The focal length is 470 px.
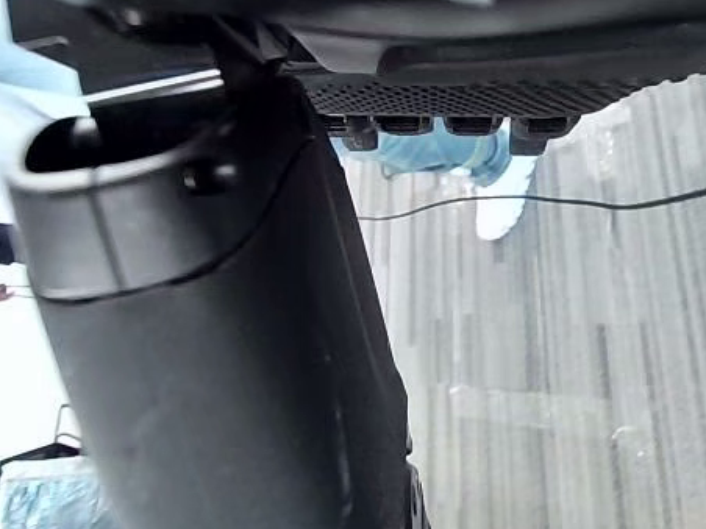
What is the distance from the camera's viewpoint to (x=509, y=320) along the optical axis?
0.854m

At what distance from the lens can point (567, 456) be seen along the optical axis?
2.460ft

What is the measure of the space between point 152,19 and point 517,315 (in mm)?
861

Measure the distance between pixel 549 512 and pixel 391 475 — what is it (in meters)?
0.859

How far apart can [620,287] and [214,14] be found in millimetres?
755

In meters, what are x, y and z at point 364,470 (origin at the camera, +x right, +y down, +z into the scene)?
(0.002, 0.028, 0.067)

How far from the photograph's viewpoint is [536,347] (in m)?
0.805

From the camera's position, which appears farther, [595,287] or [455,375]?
[455,375]

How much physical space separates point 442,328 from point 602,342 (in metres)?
0.351

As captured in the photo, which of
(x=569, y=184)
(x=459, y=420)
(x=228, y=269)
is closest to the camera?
(x=228, y=269)

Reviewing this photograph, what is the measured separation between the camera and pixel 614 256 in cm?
68.7

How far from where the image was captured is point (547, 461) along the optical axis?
2.568 feet

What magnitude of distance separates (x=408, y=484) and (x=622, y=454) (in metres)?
0.735

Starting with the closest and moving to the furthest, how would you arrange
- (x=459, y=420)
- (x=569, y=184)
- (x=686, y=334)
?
1. (x=686, y=334)
2. (x=569, y=184)
3. (x=459, y=420)

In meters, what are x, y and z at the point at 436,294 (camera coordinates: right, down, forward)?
(0.182, 0.065, 1.013)

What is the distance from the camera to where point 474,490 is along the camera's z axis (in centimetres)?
91.9

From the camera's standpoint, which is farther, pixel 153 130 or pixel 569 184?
pixel 569 184

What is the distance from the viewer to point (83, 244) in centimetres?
4.9

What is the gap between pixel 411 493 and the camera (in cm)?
9.4

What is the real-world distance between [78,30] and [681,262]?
0.725 meters

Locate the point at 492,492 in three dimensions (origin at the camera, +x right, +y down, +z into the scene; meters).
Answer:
(0.259, 0.419, 0.881)

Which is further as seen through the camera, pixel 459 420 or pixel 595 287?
pixel 459 420

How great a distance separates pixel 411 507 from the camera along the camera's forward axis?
3.61 inches
